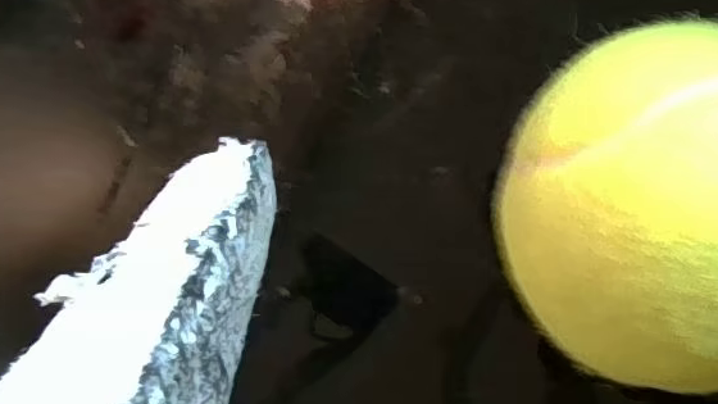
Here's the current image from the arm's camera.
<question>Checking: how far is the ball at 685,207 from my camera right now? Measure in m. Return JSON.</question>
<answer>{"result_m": 0.119}</answer>
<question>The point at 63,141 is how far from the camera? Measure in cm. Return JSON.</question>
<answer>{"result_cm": 24.9}</answer>
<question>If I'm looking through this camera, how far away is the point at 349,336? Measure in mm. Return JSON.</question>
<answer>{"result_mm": 214}</answer>
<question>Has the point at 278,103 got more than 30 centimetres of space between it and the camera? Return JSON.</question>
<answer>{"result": false}</answer>
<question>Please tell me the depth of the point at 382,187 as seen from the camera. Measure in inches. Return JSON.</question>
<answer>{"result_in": 8.3}</answer>
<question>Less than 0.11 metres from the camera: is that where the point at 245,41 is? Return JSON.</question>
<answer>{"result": false}</answer>
